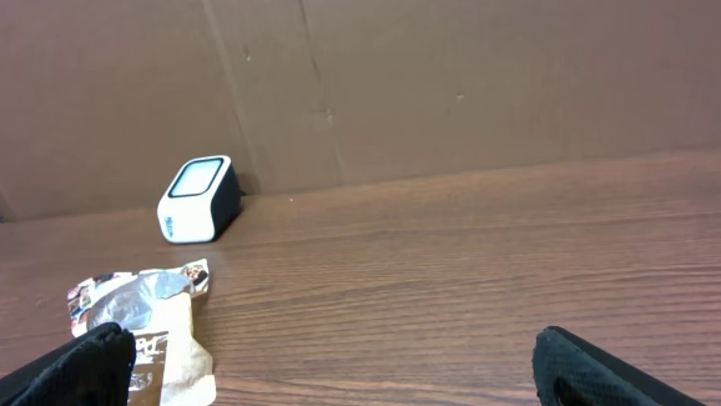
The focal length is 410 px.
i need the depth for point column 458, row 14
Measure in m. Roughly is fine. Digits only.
0.52
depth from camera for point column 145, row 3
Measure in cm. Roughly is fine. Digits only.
58
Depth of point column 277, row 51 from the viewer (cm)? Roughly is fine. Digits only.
58
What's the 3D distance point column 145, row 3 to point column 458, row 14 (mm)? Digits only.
455
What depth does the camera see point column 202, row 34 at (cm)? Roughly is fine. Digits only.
59
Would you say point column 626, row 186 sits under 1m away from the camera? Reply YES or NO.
YES
